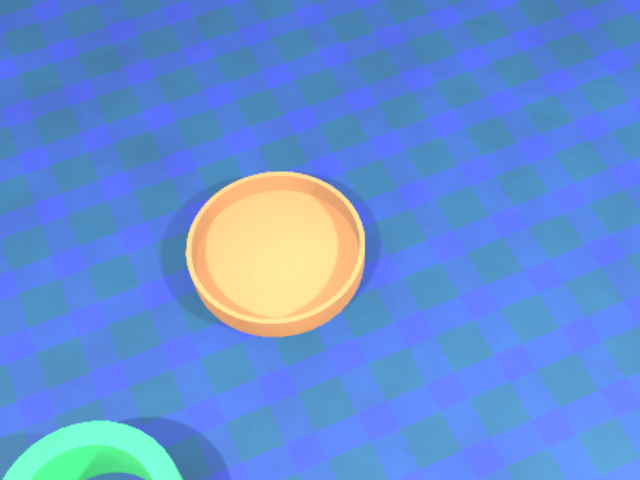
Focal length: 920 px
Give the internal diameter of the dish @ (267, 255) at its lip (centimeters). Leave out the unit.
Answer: 11.1
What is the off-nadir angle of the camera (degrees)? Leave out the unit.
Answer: 33
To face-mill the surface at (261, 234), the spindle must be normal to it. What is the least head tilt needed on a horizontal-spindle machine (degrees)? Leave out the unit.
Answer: 90
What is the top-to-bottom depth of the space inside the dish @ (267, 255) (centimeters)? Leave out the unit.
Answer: 1.7
